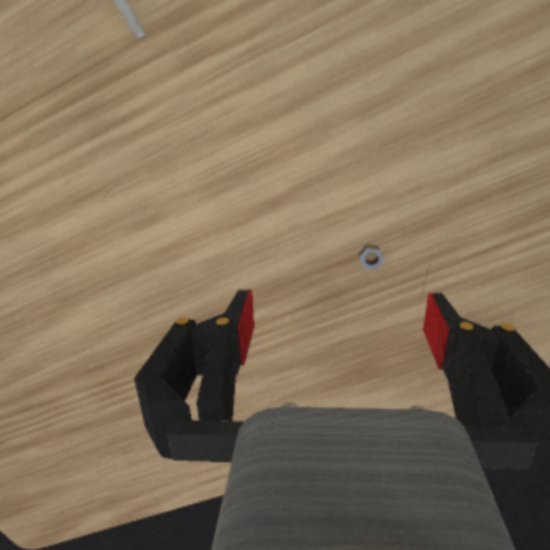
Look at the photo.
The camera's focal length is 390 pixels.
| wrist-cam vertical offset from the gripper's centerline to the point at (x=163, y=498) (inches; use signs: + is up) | -9 |
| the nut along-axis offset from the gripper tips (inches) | 2 |
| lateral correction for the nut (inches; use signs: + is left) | -1 |
